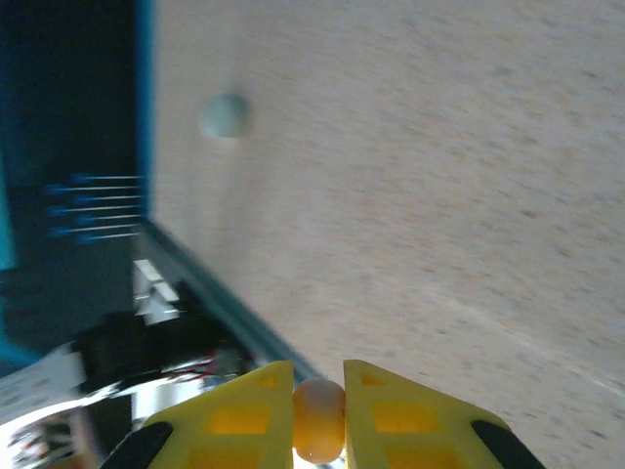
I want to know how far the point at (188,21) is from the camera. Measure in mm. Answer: approximately 457 mm
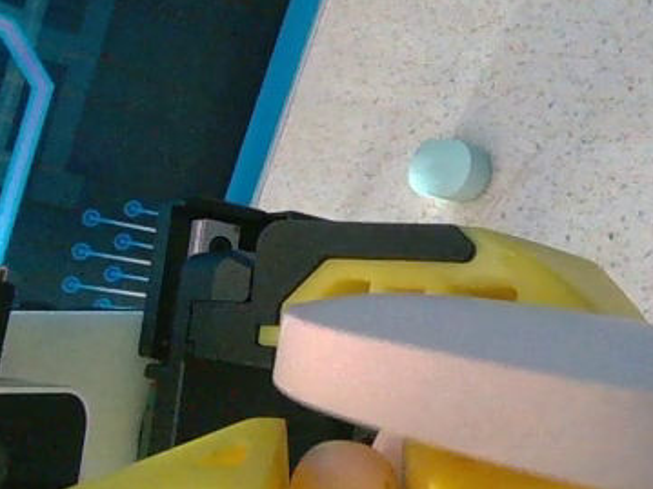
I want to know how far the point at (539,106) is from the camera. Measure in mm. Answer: approximately 450 mm
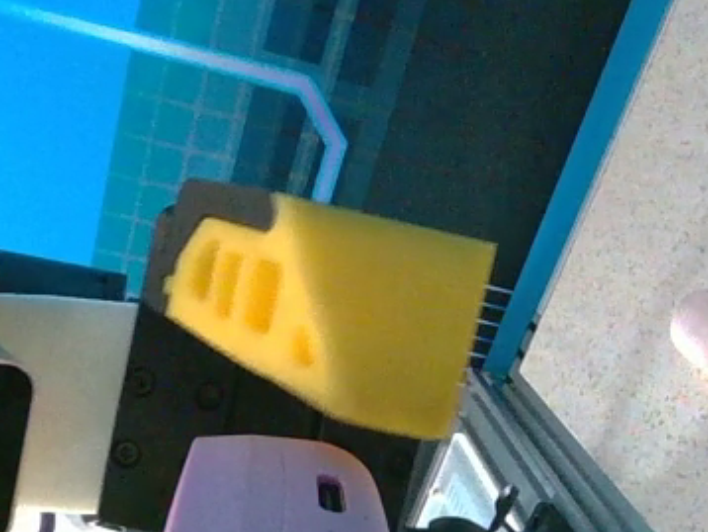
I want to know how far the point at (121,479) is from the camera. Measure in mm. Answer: approximately 160 mm
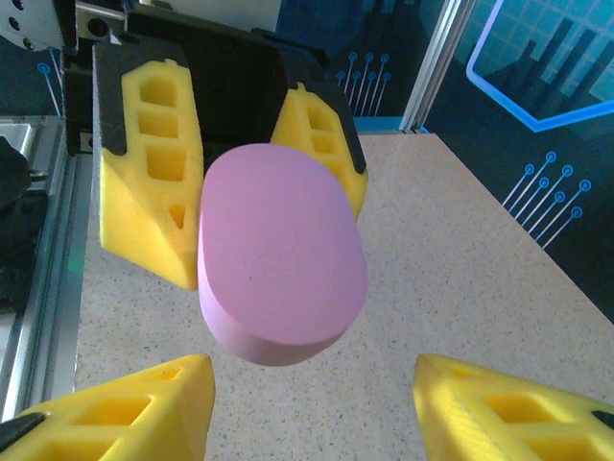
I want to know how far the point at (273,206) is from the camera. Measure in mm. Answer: approximately 93 mm
